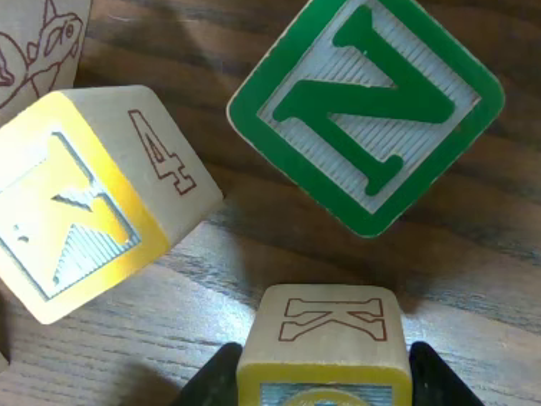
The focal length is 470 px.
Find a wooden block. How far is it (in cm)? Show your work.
Position in the image: (82, 190)
Edge pixels: (23, 114), (137, 269)
Size in pixels = √((137 − 23)² + (269 − 114)²) = 192 px
Physical size ≈ 2.9 cm
Depth = focal length × physical size / size in pixels = 470 × 2.9 / 192 = 7.1 cm
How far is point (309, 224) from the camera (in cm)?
10.3
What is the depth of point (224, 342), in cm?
11.3
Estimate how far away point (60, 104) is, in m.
0.069
